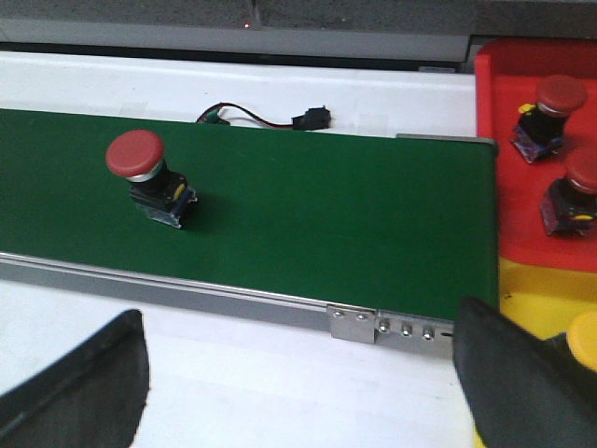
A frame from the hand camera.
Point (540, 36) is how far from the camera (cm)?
46.0 centimetres.
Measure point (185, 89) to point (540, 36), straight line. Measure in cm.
38.2 centimetres.
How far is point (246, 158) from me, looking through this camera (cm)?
38.2 centimetres.
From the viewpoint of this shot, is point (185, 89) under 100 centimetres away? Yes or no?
Yes.
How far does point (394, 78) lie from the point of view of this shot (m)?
0.509 metres.
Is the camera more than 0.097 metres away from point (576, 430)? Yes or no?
No.
